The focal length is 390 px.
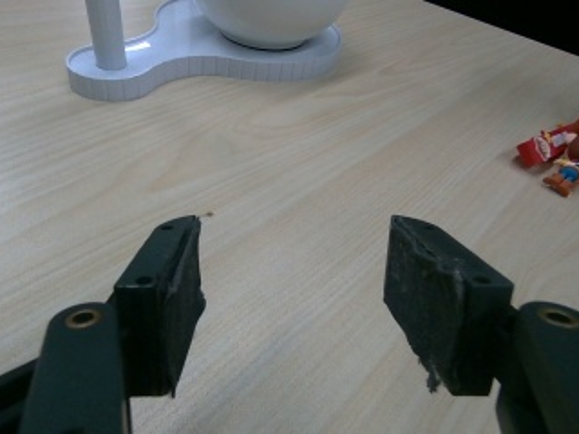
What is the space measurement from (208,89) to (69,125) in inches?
3.98

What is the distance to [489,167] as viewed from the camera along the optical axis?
10.73 inches

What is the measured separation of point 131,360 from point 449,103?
32.9cm

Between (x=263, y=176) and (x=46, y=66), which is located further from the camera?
(x=46, y=66)

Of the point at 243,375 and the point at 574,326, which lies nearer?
the point at 574,326

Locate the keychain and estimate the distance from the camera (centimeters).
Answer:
(576, 154), 26.9 centimeters

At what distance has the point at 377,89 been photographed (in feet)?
1.08

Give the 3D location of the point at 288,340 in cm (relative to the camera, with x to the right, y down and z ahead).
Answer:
(-0.1, 4.9, 15.5)

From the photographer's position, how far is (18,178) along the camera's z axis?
0.617 ft

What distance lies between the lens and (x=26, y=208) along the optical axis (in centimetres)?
17.6

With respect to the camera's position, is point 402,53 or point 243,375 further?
point 402,53

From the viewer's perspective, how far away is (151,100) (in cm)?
26.1

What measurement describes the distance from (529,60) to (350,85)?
0.797 ft

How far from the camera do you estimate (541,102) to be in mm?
364

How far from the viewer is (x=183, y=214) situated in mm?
192

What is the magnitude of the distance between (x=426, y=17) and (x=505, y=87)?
179 mm

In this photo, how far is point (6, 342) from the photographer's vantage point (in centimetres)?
13.2

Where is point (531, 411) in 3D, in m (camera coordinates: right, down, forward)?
(0.037, 0.030, 0.064)
